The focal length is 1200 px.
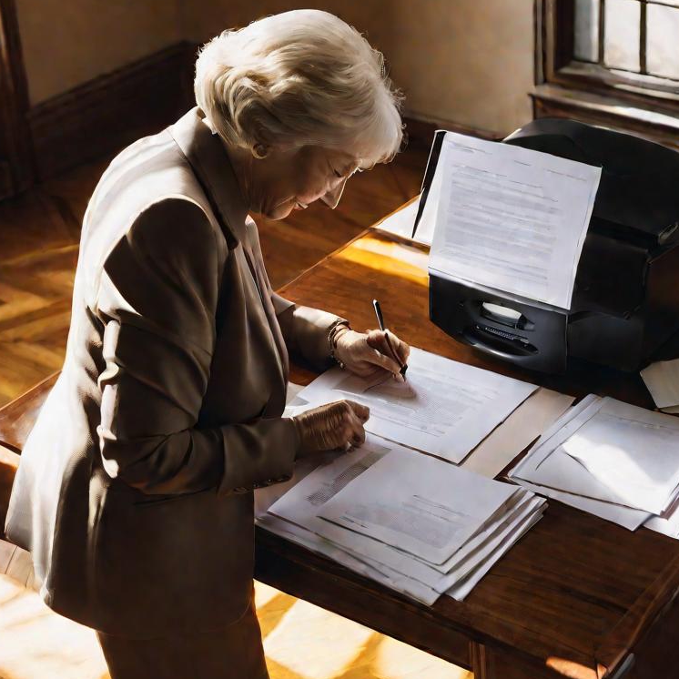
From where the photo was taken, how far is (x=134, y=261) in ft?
5.56

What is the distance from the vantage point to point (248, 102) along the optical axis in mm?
1739

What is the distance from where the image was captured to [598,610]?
180 cm

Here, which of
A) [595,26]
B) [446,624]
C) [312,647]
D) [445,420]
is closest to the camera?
[446,624]

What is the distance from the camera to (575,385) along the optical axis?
2343 mm

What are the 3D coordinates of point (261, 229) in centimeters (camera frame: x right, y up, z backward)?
(-34, 47, -520)

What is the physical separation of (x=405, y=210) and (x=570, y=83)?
241 centimetres

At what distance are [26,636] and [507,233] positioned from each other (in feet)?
5.54

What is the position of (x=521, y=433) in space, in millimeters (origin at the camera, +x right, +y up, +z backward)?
(333, -173, -2203)

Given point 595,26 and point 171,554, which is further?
point 595,26

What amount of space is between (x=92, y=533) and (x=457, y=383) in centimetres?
81

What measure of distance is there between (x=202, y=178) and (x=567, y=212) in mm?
738

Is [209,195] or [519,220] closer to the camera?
[209,195]

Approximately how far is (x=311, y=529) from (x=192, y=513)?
0.21 m

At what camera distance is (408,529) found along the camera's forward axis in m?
1.95

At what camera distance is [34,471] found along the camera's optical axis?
2.07 meters

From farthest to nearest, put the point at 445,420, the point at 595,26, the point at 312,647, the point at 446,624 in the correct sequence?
the point at 595,26
the point at 312,647
the point at 445,420
the point at 446,624

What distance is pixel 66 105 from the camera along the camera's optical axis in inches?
229

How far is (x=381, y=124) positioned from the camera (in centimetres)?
183

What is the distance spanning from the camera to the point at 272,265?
4884 mm

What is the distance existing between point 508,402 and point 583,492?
12.0 inches

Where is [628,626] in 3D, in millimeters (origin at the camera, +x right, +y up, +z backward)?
(424, -421, -1760)

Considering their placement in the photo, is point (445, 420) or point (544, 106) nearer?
point (445, 420)
